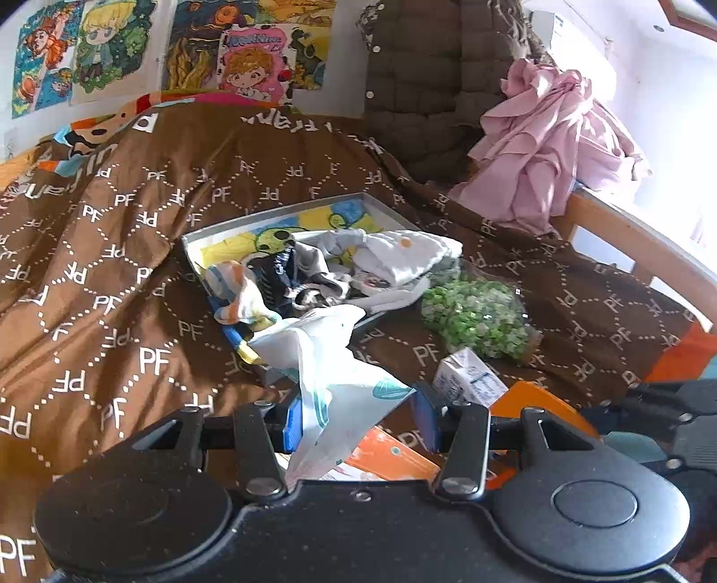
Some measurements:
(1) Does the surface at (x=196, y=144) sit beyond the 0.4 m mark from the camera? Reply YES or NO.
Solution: YES
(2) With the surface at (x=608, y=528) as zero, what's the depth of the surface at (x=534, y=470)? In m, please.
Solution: It's 0.02 m farther away.
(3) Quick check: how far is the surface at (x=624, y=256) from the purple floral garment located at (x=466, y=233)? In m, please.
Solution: I can't answer that: there isn't a purple floral garment in the photo.
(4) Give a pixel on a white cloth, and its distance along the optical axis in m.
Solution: (x=332, y=386), 0.14 m
